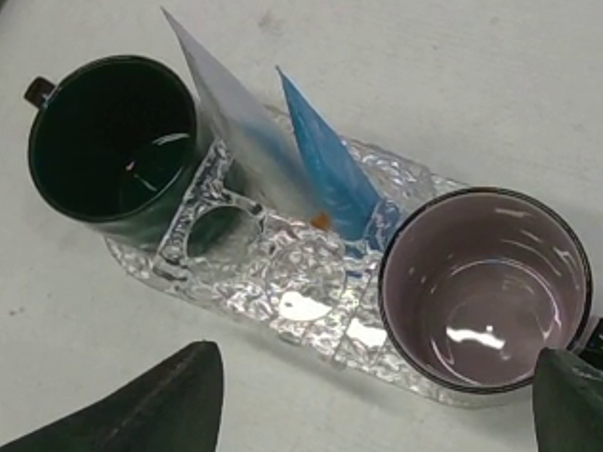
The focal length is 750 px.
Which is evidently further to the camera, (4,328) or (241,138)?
(4,328)

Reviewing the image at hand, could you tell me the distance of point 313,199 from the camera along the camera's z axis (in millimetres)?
335

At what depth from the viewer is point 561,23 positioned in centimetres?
43.1

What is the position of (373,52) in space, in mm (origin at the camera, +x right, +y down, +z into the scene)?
(44, -105, 460)

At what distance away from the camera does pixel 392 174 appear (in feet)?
1.115

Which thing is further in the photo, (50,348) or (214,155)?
(50,348)

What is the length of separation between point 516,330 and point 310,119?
6.51 inches

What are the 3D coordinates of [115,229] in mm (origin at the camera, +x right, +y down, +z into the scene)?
(-89, 2, 377)

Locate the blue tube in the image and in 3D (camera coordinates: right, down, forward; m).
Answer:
(327, 157), at (0.011, -0.026, 0.293)

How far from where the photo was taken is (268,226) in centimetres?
35.0

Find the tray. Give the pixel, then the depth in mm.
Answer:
(283, 308), 346 mm

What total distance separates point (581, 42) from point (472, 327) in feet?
0.588

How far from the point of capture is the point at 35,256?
18.85 inches

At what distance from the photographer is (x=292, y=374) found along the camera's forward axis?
1.343 feet

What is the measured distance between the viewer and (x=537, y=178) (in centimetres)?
40.6

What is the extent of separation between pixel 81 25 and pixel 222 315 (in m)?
0.229

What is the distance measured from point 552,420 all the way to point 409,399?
0.868 feet

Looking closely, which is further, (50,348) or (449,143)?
(50,348)

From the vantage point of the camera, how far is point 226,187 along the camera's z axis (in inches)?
14.24
